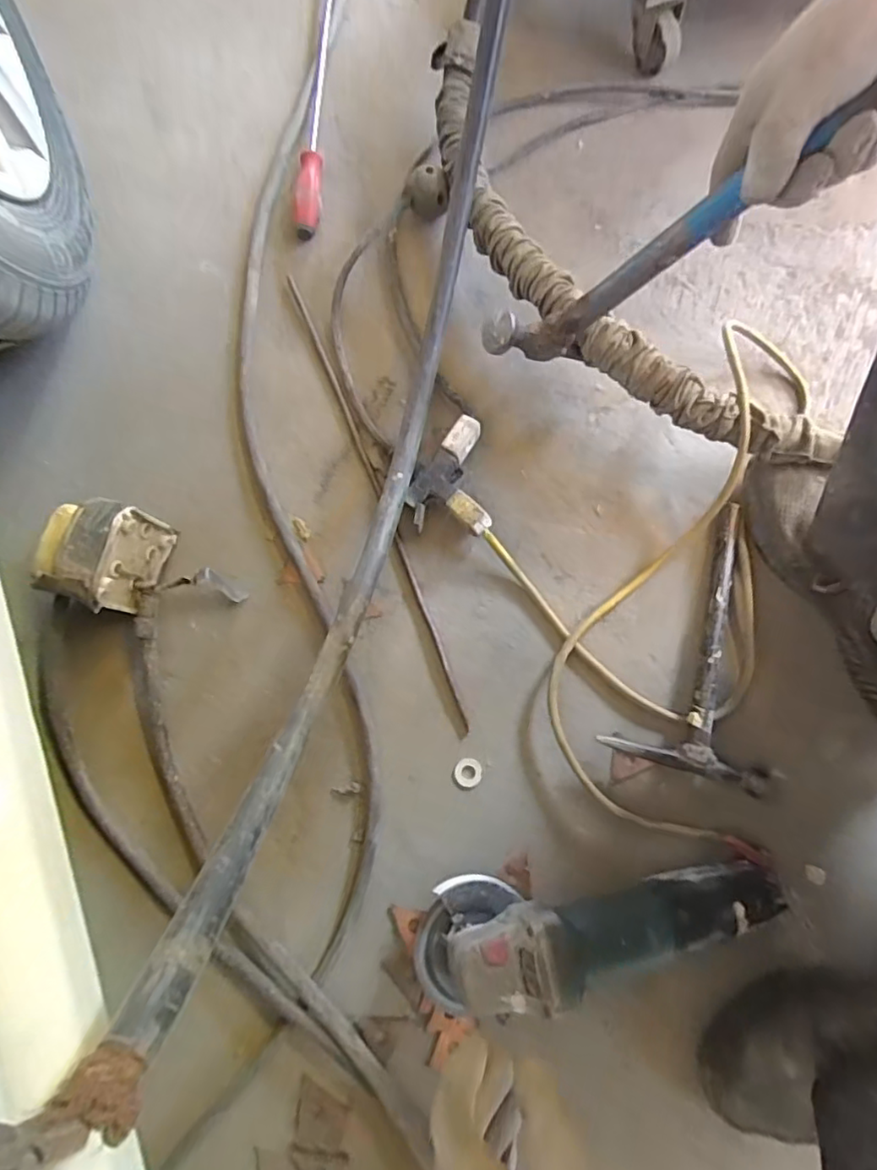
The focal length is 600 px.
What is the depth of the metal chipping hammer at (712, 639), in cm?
51.9
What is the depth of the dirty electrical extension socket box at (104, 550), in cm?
49.5
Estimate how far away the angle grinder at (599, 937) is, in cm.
43.4
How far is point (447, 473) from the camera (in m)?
0.52
